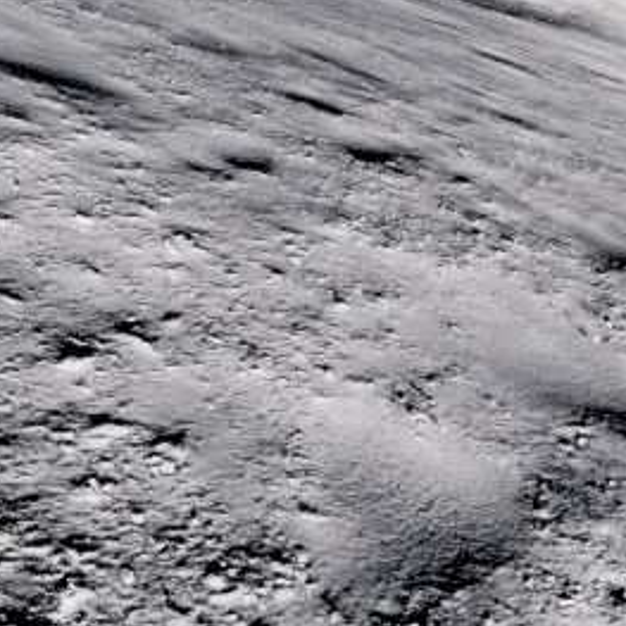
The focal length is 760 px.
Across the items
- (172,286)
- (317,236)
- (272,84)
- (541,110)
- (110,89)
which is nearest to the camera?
(172,286)

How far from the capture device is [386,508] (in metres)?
2.74

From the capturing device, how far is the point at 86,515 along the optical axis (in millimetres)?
2384

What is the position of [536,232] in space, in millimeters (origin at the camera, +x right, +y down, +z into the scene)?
(1780, -643, 5794)

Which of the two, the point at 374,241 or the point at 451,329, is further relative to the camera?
the point at 374,241

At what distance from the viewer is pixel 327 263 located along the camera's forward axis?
4.16m

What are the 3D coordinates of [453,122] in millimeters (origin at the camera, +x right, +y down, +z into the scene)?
(1538, -2088, 8006)

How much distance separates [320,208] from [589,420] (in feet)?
6.80

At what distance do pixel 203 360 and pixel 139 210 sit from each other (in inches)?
46.3

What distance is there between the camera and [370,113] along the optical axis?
7.12 metres

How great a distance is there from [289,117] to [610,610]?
14.8 feet

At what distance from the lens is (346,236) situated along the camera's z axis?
452cm

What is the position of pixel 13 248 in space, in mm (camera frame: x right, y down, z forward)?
(-1156, -288, 3378)

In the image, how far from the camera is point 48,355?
9.51 feet

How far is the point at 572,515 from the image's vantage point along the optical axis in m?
3.00

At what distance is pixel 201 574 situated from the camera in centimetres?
232

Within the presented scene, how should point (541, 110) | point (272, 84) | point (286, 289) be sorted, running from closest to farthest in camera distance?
point (286, 289) < point (272, 84) < point (541, 110)

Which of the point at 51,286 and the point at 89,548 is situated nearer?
the point at 89,548

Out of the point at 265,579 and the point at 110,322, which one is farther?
the point at 110,322

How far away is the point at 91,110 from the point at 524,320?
9.47 ft

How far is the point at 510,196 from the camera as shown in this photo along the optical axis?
6.39m

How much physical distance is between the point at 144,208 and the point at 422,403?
173 centimetres

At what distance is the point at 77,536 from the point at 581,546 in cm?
174
